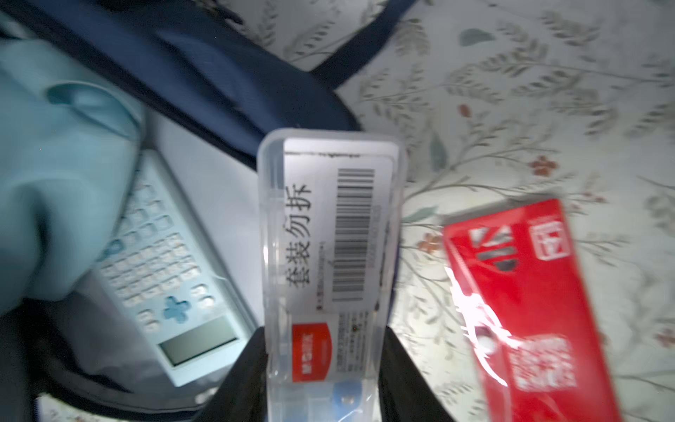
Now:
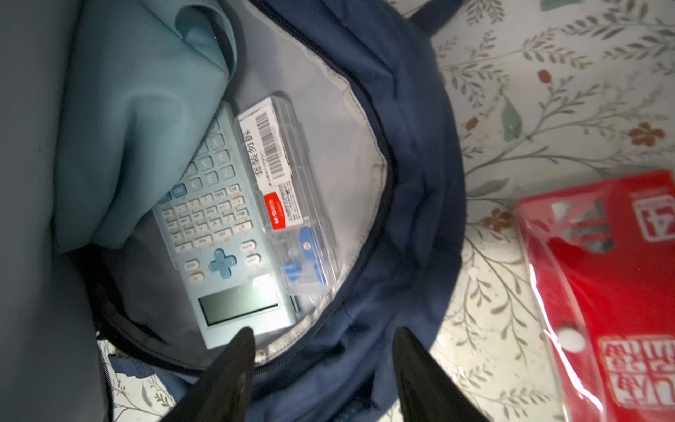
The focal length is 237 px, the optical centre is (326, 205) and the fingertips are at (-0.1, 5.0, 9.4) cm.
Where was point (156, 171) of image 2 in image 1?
[78, 238]
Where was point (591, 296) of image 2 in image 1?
[500, 307]
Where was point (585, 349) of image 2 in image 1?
[496, 350]
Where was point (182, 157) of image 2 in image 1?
[104, 223]
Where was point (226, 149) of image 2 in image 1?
[157, 200]
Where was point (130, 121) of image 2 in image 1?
[33, 199]
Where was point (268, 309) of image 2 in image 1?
[229, 343]
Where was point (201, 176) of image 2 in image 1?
[136, 230]
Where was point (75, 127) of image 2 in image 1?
out of view
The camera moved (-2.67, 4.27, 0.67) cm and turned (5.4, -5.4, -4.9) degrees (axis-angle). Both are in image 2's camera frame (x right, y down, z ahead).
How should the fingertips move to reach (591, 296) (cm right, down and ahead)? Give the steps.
In image 1: (500, 307)
Lens distortion: small
Without the rotation = (500, 307) rotated by (-5.4, 5.4, 4.9) degrees = (536, 362)
Parallax in y = 362 - 296 = 66 px
Pixels from centre = 362 - 205 = 157 px
Depth = (focal length × move down - pixels from centre × move ahead) / parallax = (237 × 4.27 - 157 × 0.67) / 66 = (1011.99 - 105.19) / 66 = 906.8 / 66 = 13.7 cm
Right of the camera ≈ 15.4 cm
Down from the camera ≈ 4.9 cm
From the fingertips = (right, down, depth) - fingertips = (15.4, 4.9, 13.7) - (-0.1, 5.0, 9.4) = (15.5, -0.1, 4.3) cm
Would closing now pinch that exact spot? no
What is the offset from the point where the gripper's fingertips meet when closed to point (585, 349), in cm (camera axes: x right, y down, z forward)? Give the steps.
In image 1: (496, 350)
Lens distortion: small
Without the rotation = (496, 350) rotated by (-5.4, 5.4, 4.9) degrees = (530, 414)
Parallax in y = 414 - 349 = 65 px
Pixels from centre = 414 - 205 = 209 px
Depth = (focal length × move down - pixels from centre × move ahead) / parallax = (237 × 4.27 - 209 × 0.67) / 65 = (1011.99 - 140.03) / 65 = 871.96 / 65 = 13.4 cm
Right of the camera ≈ 14.7 cm
Down from the camera ≈ 7.7 cm
From the fingertips = (right, down, depth) - fingertips = (14.7, 7.7, 13.4) - (-0.1, 5.0, 9.4) = (14.8, 2.7, 4.0) cm
Would closing now pinch that exact spot? no
